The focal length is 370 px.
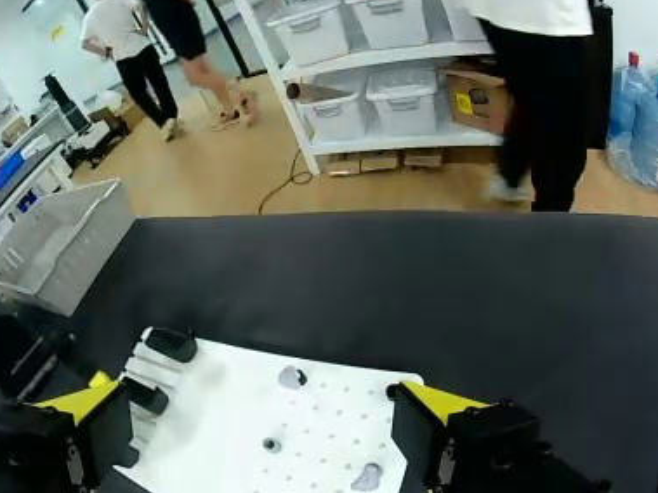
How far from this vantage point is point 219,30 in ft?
10.170

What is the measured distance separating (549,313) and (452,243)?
0.119 meters

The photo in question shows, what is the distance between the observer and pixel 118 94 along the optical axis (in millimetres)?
3533

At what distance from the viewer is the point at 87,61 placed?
11.410ft

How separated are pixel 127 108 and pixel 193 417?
14.094 feet

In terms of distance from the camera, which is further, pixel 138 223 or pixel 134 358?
pixel 138 223

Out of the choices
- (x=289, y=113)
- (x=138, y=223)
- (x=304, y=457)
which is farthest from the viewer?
(x=289, y=113)

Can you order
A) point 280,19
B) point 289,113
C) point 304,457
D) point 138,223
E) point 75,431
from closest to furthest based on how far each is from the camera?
point 75,431 < point 304,457 < point 138,223 < point 280,19 < point 289,113

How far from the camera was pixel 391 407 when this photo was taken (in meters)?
0.250

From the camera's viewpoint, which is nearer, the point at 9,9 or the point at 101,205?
the point at 101,205

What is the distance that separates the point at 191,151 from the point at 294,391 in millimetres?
2630

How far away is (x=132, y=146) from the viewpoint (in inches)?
125.58

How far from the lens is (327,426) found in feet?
0.825

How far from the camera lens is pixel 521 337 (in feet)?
0.857

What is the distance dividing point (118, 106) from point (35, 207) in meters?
3.724

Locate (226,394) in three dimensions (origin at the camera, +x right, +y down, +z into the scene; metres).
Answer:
(-0.086, 0.129, 0.290)

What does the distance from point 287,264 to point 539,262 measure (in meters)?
0.257

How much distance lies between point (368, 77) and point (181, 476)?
1.689 meters

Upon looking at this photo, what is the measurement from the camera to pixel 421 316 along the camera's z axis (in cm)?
30.3

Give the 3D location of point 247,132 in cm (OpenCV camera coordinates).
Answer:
(-56.5, -81.9, 249.4)

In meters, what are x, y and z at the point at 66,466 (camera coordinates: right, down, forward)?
(-0.055, 0.048, 0.054)

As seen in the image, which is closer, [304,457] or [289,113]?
[304,457]

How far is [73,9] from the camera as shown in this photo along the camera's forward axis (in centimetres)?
289.7
